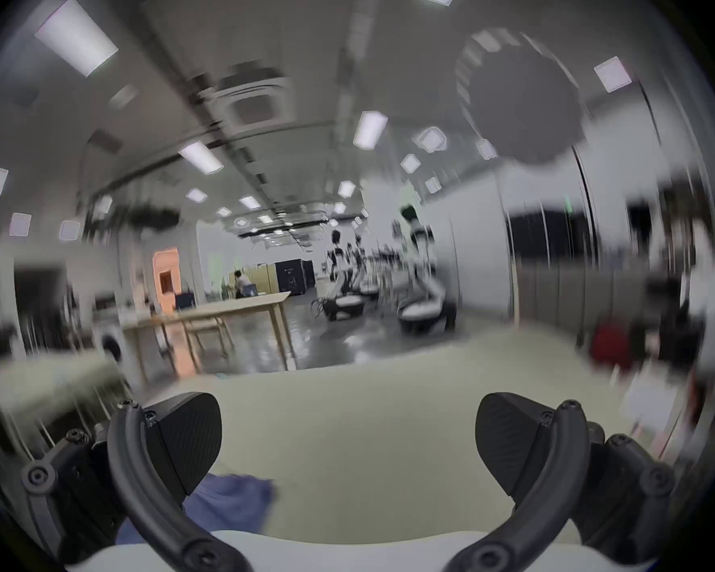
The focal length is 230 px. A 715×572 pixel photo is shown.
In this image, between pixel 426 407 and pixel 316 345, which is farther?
pixel 316 345

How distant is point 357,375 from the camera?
1.037 metres

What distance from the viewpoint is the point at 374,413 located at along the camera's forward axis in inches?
28.17

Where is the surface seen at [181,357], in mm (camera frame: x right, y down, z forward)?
(-2234, 928, 2248)

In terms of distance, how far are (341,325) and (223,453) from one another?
3372 mm

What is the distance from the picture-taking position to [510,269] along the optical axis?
7.963 ft

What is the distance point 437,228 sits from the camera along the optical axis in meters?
3.749

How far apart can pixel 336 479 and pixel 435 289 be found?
251.1cm

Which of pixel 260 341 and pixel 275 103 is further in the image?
pixel 260 341

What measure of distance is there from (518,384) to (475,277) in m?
2.539

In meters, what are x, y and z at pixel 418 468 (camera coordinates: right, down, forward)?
(0.155, 0.452, 0.439)

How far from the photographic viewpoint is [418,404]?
0.747 m

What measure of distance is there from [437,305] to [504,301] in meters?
0.930

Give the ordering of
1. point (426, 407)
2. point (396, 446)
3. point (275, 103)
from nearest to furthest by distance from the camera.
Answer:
point (396, 446) < point (426, 407) < point (275, 103)

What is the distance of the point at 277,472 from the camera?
0.422 m

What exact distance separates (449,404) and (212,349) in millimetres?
3086

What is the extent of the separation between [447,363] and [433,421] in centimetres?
50.8

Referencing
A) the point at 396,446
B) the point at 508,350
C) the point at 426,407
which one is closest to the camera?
the point at 396,446

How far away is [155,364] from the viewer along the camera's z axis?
6.033 ft

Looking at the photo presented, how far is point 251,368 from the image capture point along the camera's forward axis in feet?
7.039

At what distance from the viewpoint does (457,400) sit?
0.732m

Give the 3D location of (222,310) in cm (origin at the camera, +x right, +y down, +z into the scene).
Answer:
(-109.6, 20.6, 164.6)

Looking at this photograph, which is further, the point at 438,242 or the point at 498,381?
the point at 438,242
